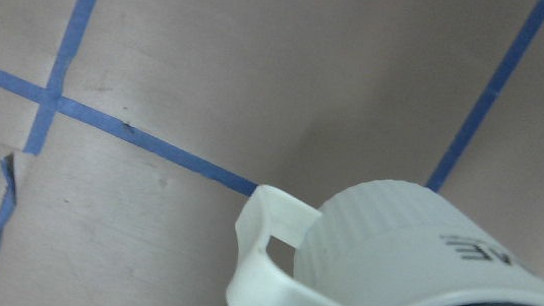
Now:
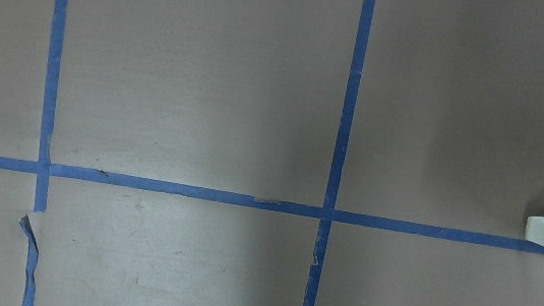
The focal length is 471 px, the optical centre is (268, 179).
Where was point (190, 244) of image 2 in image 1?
[213, 246]
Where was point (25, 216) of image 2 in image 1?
[11, 154]
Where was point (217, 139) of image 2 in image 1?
[287, 128]
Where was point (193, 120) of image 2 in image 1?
[266, 94]
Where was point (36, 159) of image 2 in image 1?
[43, 84]
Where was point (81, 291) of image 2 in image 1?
[59, 265]
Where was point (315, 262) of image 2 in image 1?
hidden
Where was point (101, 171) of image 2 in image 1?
[125, 124]
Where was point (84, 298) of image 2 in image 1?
[61, 274]
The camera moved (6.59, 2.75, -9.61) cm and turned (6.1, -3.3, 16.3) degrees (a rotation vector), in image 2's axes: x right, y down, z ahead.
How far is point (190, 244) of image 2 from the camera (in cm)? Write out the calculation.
In image 1: (213, 246)
Lens distortion: small
Without the rotation = (213, 246) rotated by (-6.1, 3.3, -16.3) degrees = (268, 306)
Parallax in x = 268 - 190 = 78 px
Pixels from centre = 268 - 268 = 0 px
Depth = (focal length * move right - pixels from centre * move ahead) / parallax = (471 * 6.59 - 0 * (-9.61)) / 78 = (3103.89 - 0) / 78 = 3103.89 / 78 = 39.8 cm
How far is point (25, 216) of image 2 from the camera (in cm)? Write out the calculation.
In image 1: (11, 154)
Lens distortion: small
Without the rotation = (11, 154) rotated by (-6.1, 3.3, -16.3) degrees = (53, 271)
Parallax in y = 271 - 216 = 55 px
Pixels from centre = 271 - 179 = 92 px
Depth = (focal length * move down - pixels from centre * move ahead) / parallax = (471 * 2.75 - 92 * (-9.61)) / 55 = (1295.25 - (-884.12)) / 55 = 2179.37 / 55 = 39.6 cm
